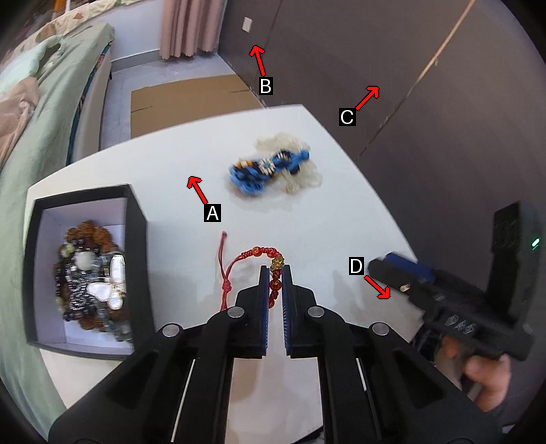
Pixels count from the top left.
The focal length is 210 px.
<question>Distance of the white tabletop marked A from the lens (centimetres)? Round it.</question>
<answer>20 cm</answer>
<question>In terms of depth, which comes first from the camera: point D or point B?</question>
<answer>point D</answer>
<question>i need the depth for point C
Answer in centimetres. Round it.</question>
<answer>49 cm</answer>
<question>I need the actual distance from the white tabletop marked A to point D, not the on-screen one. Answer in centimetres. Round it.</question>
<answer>25 cm</answer>
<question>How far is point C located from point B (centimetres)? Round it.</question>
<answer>78 cm</answer>
